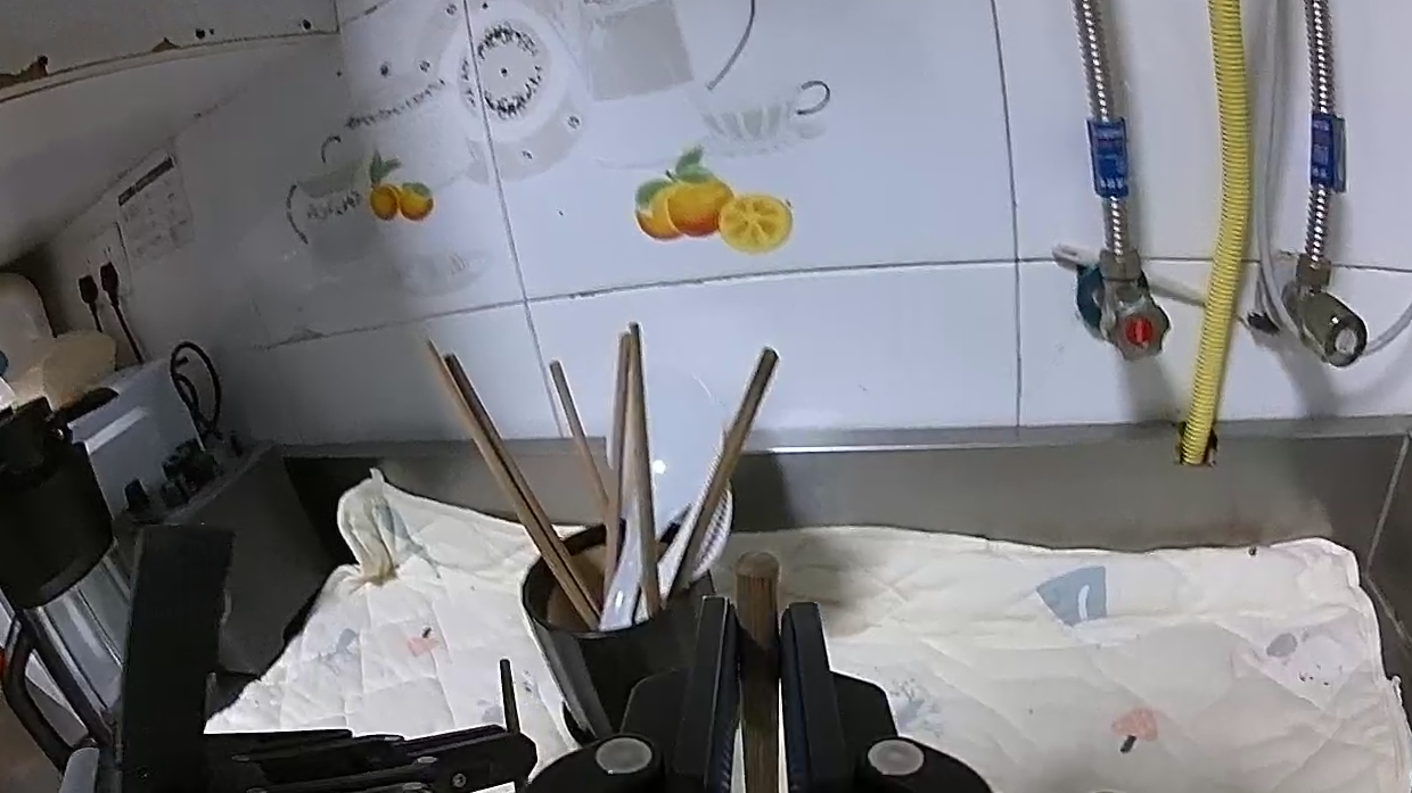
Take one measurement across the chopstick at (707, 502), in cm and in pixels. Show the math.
Physical size ≈ 12.7 cm
Opposite edges: (674, 589), (767, 348)
Apparent size = √((767 - 674)² + (589 - 348)²) = 258 px
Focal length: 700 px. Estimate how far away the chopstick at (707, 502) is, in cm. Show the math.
Depth = focal length × physical size / apparent size = 700 × 12.7 / 258 = 34.5 cm
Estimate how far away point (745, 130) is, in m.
0.386
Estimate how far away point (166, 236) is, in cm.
53.8
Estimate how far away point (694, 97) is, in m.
0.382
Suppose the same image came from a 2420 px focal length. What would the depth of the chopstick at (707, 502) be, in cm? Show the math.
Depth = focal length × physical size / apparent size = 2420 × 12.7 / 258 = 119.1 cm
